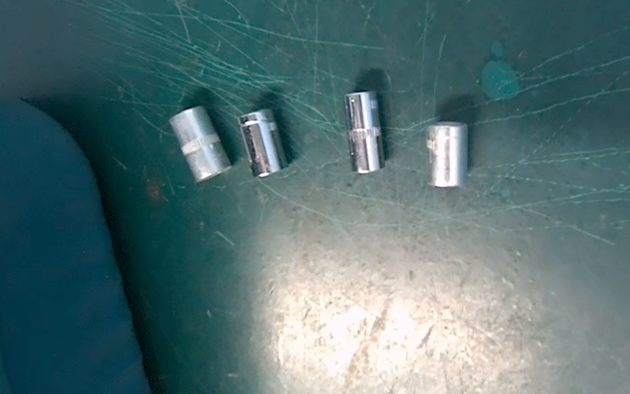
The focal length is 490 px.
Depth estimate for the surface at 628,177, please. Say it as you would aloud.
Fourteen centimetres.

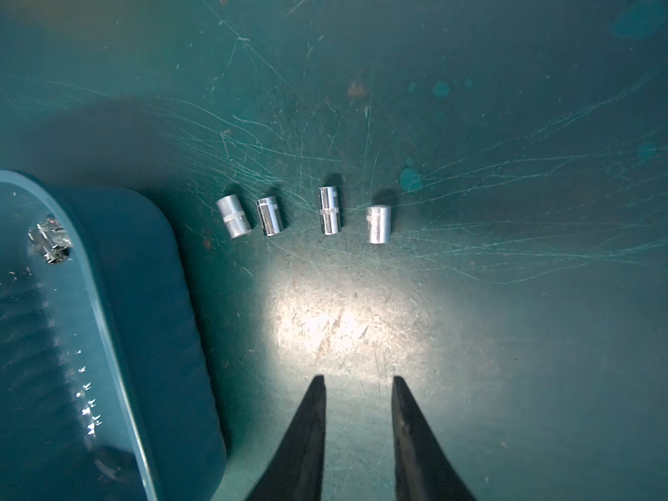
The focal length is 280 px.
Depth estimate for the surface at 294,378, please. Say it as you would aloud.
Nineteen centimetres.

